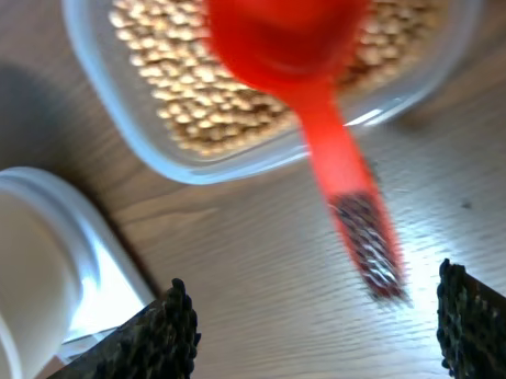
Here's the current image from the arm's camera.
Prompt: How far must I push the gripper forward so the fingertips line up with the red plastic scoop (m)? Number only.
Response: 0.089

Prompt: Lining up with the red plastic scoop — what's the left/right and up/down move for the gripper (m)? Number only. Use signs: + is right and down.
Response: -0.009, -0.068

